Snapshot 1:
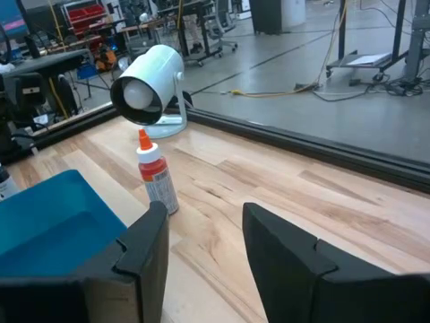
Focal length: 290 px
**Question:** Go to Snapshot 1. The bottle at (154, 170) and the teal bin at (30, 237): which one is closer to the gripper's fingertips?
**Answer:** the bottle

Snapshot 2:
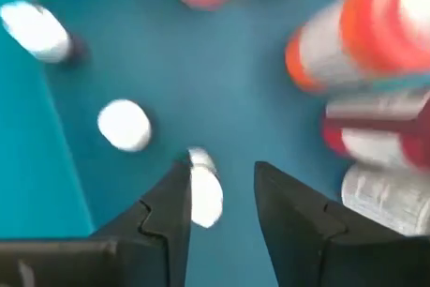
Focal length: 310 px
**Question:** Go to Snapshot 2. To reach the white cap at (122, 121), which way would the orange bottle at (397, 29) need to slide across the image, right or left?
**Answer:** left

